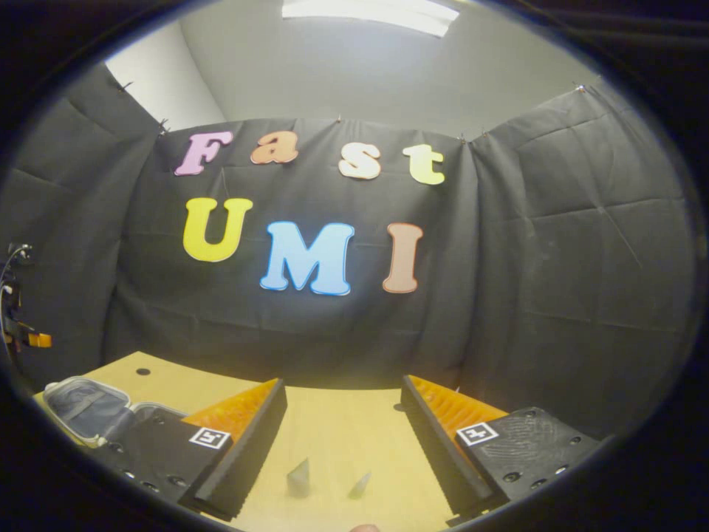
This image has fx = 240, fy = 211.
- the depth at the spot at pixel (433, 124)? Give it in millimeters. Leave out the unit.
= 2177
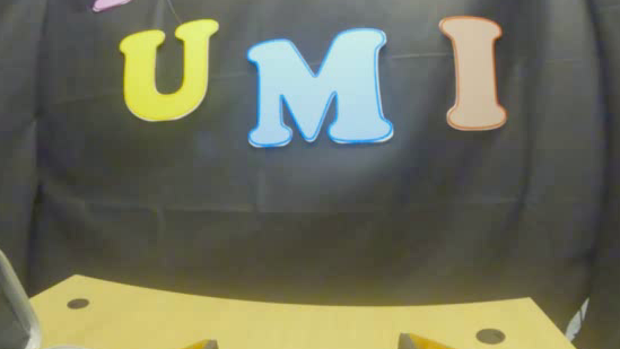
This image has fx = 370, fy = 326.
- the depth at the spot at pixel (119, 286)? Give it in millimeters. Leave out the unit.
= 730
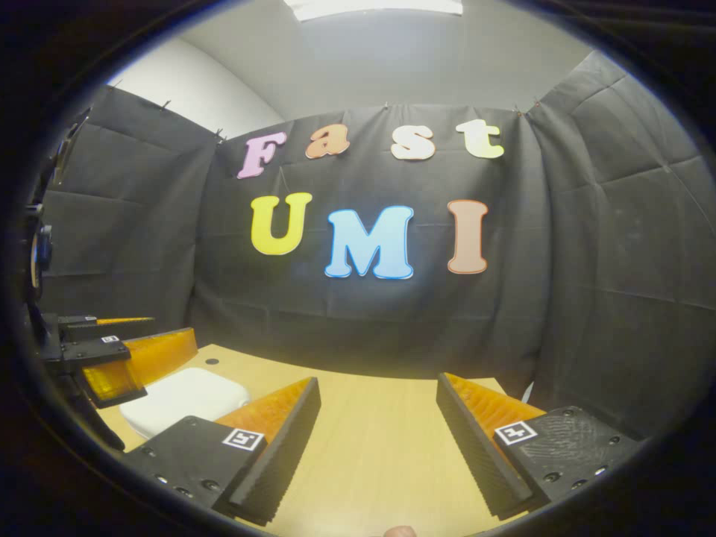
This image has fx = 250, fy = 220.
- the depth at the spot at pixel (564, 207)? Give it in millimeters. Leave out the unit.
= 575
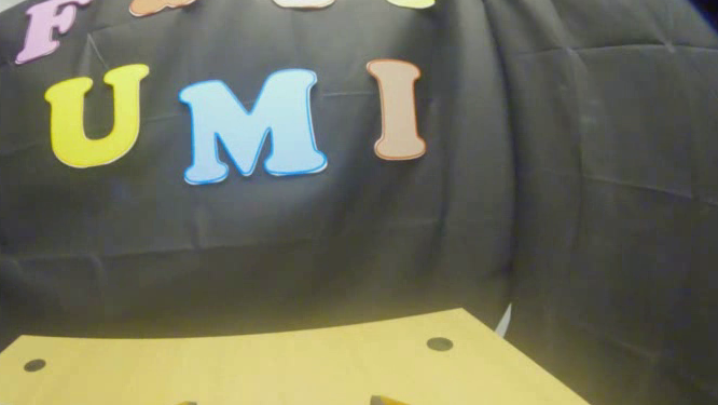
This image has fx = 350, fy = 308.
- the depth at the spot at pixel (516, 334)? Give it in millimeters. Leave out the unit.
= 836
